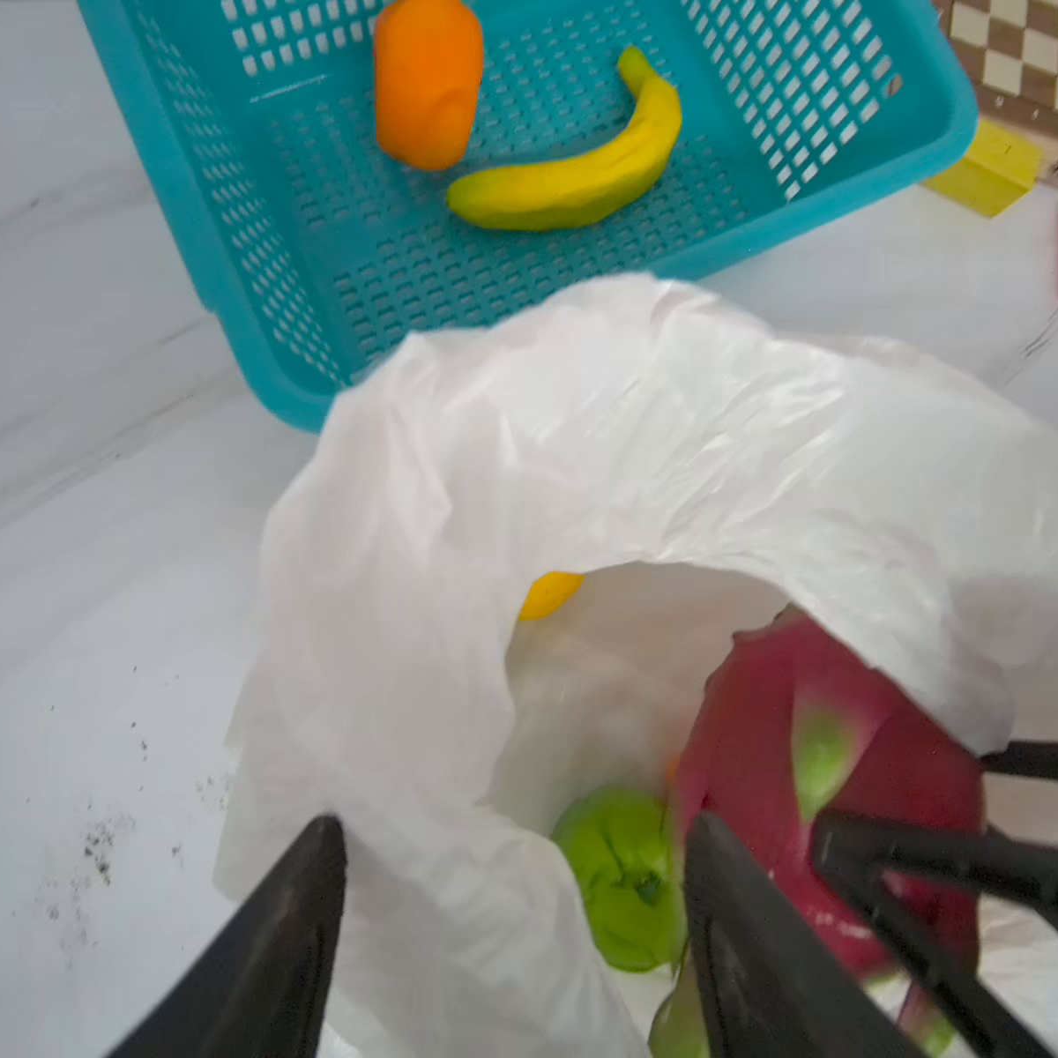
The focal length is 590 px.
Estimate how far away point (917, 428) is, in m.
0.15
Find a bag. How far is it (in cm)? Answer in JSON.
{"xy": [662, 450], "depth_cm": 14.5}
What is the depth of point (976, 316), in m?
0.38
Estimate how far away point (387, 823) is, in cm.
9.5
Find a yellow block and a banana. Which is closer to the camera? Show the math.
Yellow block: pixel (992, 178), depth ≈ 37.3 cm
Banana: pixel (568, 192), depth ≈ 32.7 cm
Compare the depths: 32.7 < 37.3
Closer: banana
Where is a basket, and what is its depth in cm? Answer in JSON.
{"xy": [333, 258], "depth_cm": 33.7}
